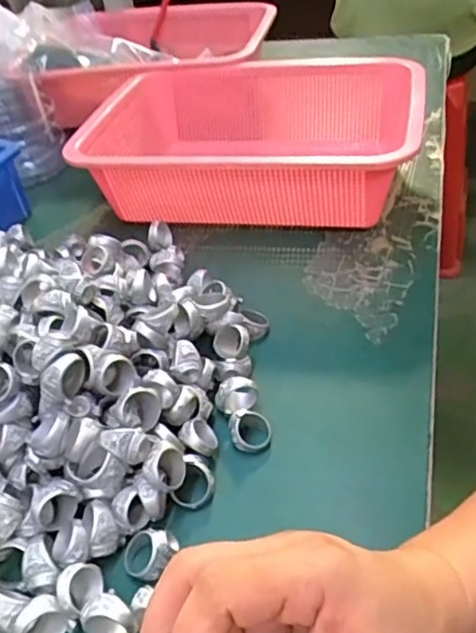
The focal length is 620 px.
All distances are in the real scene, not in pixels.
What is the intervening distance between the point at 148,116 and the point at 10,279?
315 mm

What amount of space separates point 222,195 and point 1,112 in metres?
0.284

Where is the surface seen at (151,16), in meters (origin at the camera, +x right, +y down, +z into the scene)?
(-0.109, -0.377, 0.790)

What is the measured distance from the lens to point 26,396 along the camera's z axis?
0.360m

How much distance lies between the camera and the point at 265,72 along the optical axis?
0.640 metres

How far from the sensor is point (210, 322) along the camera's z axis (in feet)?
1.376

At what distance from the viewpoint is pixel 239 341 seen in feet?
1.373

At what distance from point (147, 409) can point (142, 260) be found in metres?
0.186

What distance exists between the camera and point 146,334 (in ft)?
1.304

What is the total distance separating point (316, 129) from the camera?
2.155 feet

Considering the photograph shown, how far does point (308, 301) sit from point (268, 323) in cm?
4.1

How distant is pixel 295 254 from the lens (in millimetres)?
525

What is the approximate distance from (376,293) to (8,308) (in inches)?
10.41

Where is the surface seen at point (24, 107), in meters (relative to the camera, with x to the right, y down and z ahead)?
(-0.232, -0.227, 0.684)

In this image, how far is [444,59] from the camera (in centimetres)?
79.2

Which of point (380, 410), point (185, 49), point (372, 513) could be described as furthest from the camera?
point (185, 49)

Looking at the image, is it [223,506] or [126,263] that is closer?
[223,506]

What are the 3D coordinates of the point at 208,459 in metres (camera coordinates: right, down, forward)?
(-0.018, 0.085, 0.365)

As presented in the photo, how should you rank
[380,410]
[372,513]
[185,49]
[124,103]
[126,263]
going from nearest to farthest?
[372,513]
[380,410]
[126,263]
[124,103]
[185,49]

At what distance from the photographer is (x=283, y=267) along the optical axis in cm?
51.5

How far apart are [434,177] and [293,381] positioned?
29.1 centimetres

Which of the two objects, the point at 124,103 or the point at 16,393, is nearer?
the point at 16,393

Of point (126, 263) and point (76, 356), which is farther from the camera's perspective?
point (126, 263)
